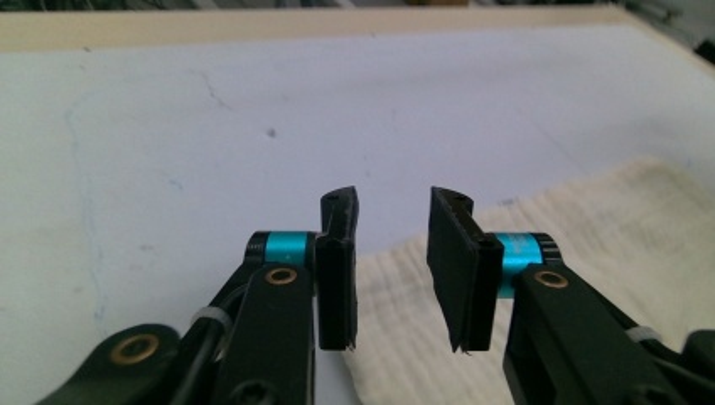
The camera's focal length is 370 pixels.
Prompt: Between the spot at column 430, row 291 and the spot at column 43, row 83, which is further from where the shot was taken?
Response: the spot at column 43, row 83

Prompt: In terms of depth, which comes first from the camera: the spot at column 343, row 63 or the spot at column 405, row 321?
Response: the spot at column 405, row 321

Prompt: How far does the camera sit from the spot at column 633, row 164?
Response: 273 millimeters

Prompt: Find the distance between the spot at column 405, row 321 and the spot at column 633, row 164.
Response: 234 millimeters

